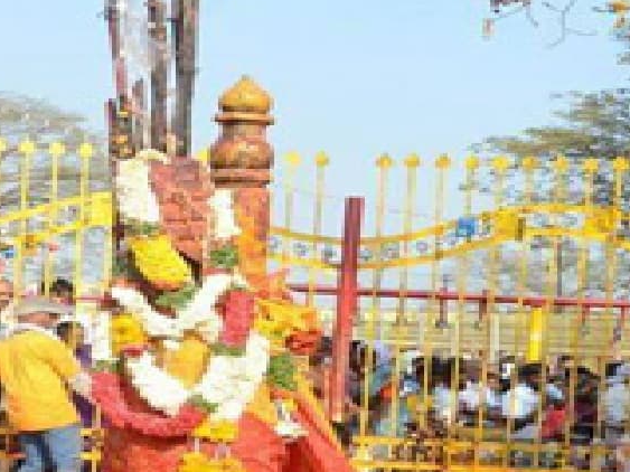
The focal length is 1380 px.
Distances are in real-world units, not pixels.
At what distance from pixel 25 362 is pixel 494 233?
11.0ft

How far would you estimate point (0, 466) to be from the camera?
32.6ft

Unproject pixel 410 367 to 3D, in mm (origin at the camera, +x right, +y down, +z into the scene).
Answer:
(894, 1241, 13052)

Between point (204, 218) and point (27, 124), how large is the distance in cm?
2802

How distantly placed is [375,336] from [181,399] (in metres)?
4.82

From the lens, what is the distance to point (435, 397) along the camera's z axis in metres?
11.1

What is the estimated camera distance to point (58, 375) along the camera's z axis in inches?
348

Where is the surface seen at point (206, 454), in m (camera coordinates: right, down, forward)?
(-0.42, 0.84, 5.26)

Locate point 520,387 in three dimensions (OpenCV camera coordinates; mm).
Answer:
(1648, 1219, 11173)

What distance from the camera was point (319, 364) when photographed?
10169 millimetres

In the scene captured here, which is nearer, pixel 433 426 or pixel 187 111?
pixel 187 111

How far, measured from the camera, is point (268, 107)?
580cm

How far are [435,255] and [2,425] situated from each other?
3367mm

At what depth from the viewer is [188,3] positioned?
5868 mm

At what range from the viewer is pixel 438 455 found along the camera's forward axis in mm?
9991

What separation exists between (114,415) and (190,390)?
322 millimetres

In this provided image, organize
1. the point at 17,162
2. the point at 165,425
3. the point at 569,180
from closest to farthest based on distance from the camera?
the point at 165,425 → the point at 569,180 → the point at 17,162

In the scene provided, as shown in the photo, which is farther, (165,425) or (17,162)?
(17,162)

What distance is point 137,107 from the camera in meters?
5.84

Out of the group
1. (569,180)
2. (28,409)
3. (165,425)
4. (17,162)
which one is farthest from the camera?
(17,162)

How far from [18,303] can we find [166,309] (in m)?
3.90

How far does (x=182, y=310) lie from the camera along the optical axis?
5.30 m
